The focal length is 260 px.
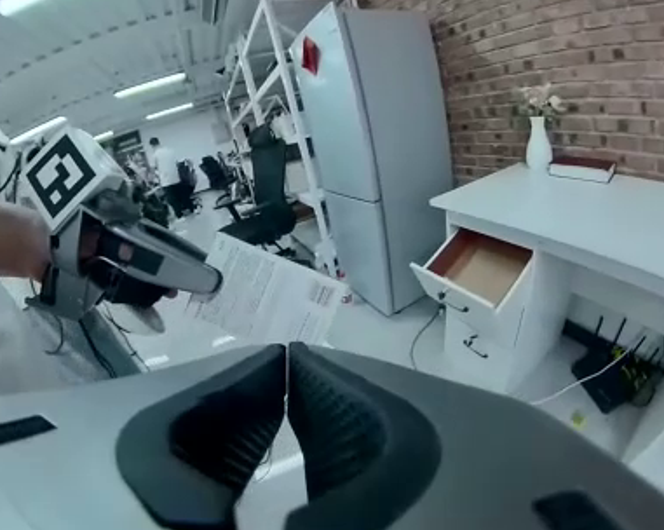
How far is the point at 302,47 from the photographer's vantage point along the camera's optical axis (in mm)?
1080

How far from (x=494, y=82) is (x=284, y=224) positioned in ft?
5.452

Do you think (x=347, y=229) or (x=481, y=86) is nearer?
(x=481, y=86)

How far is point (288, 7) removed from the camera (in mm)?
1219

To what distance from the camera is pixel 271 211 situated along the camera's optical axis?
1989 mm

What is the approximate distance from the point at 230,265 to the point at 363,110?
43.22 inches

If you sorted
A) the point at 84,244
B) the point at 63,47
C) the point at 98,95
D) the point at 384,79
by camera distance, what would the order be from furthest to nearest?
the point at 98,95, the point at 63,47, the point at 384,79, the point at 84,244

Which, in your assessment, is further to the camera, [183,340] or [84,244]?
[183,340]

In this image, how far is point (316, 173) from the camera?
5.460ft

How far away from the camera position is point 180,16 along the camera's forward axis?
2.006 m

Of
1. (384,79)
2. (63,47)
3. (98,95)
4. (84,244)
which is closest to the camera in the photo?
(84,244)

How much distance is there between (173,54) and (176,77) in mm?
397

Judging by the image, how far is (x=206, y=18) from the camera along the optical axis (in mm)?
1978

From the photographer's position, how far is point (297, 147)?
6.073 ft

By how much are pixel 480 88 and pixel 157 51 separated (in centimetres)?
440.9

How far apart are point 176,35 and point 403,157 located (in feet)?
12.498

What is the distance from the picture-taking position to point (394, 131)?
1.161 m

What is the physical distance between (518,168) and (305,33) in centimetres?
121.3

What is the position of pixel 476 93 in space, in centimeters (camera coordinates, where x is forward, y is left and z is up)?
(112.0, -78.4, 82.3)

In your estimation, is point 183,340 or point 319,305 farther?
point 183,340

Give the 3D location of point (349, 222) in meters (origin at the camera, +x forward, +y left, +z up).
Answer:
(1.537, -0.105, 0.246)

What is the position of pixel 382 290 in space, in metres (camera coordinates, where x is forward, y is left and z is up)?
(1.550, -0.289, -0.147)

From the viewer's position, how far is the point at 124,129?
128.29 inches
